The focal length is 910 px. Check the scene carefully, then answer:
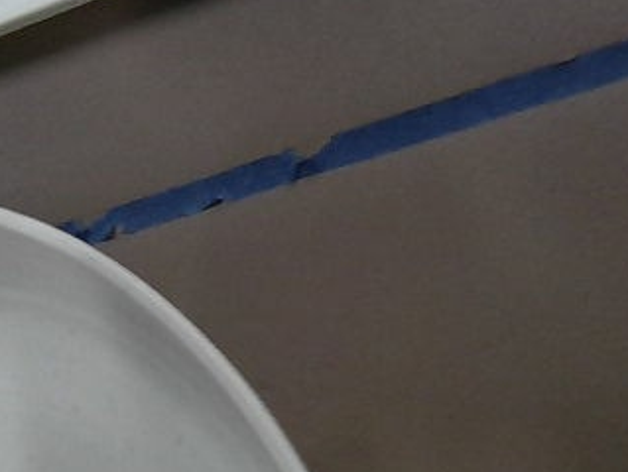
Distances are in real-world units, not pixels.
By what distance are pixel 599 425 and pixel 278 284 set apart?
0.097 metres

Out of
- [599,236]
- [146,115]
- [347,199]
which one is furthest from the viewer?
[146,115]

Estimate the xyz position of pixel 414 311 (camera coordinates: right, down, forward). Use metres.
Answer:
(0.028, 0.021, 0.252)

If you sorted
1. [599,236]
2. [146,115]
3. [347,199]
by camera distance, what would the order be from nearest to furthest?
[599,236], [347,199], [146,115]

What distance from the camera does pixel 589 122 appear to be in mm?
238

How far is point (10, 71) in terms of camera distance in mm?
308

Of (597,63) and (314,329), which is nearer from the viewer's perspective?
(597,63)

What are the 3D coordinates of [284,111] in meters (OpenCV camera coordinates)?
(-0.009, -0.037, 0.270)

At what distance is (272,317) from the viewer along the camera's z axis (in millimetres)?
268

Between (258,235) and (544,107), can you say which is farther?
(258,235)

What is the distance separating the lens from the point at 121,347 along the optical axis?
7.96 inches

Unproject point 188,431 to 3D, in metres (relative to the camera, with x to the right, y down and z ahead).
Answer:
(-0.028, 0.044, 0.202)

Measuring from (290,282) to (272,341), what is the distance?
0.018m

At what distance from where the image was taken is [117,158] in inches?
11.45

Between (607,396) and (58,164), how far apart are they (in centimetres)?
18.4

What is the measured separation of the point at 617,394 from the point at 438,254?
0.059 meters

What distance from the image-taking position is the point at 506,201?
0.244m

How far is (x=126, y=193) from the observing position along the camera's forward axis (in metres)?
0.289

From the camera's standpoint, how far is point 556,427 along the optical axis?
9.30 inches

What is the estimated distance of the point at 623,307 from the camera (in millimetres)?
232

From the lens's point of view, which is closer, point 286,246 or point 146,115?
point 286,246

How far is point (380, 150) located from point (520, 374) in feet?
0.240

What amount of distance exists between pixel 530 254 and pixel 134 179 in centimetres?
12.5
